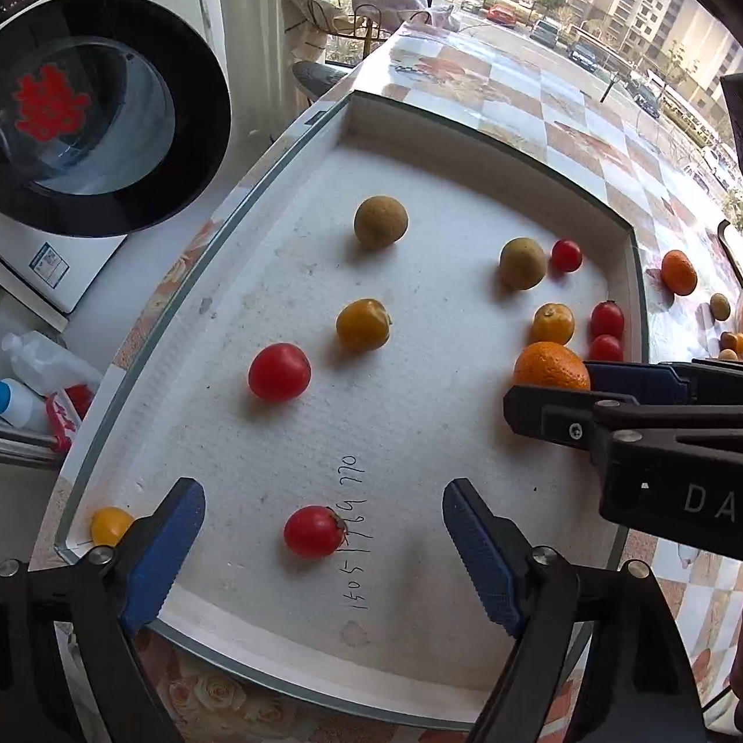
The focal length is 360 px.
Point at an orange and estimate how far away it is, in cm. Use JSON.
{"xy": [547, 364], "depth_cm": 12.6}
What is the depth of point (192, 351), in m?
0.154
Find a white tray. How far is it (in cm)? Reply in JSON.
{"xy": [383, 428], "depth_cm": 14.4}
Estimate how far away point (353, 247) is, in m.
0.171
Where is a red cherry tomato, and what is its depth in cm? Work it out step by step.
Position in the image: (280, 370)
Edge pixels: (248, 372), (310, 372)
Size in the image = 310 - 248 = 62 px
Physical size: about 2.4 cm
Distance from the camera = focal length * physical size / size in the image = 360 * 2.4 / 62 = 13.9 cm
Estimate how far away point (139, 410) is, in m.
0.129
